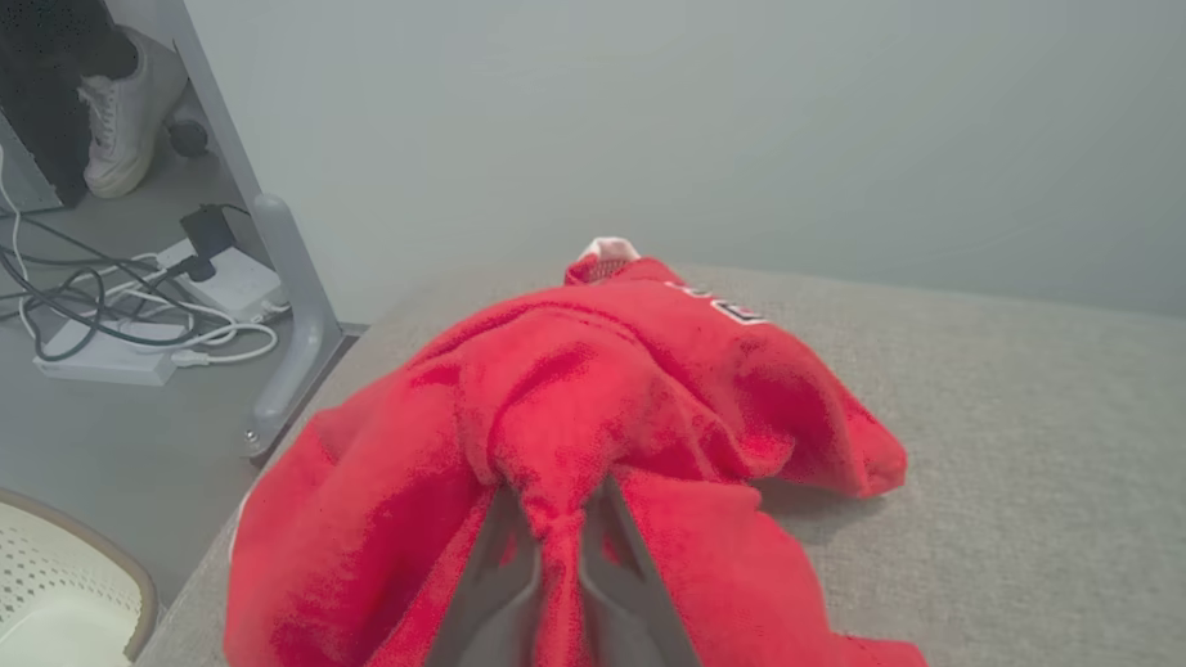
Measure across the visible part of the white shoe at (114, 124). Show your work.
Actual span ≈ 29.5 cm
Opposite edges: (87, 186), (153, 40)
Apparent span = √((153 − 87)² + (186 − 40)²) = 160 px
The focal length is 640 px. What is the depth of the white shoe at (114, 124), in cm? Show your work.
Distance = focal length × actual span / apparent span = 640 × 29.5 / 160 = 118.0 cm
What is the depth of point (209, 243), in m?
1.05
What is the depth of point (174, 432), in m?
0.83
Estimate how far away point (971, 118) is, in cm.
46.7
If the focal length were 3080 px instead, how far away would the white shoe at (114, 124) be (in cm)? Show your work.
Distance = focal length × actual span / apparent span = 3080 × 29.5 / 160 = 567.9 cm
